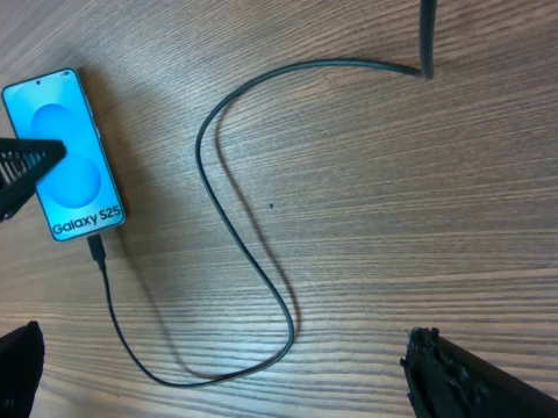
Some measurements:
To line the gripper up with the phone at (49,110), it needs to move 15.5 cm left.
Ignoring sideways offset, the phone at (49,110) is ahead of the fingertips along the tool axis by 26.0 cm.
Relative to where the jaws point in the wrist view, the phone at (49,110) is 1.2 cm up.
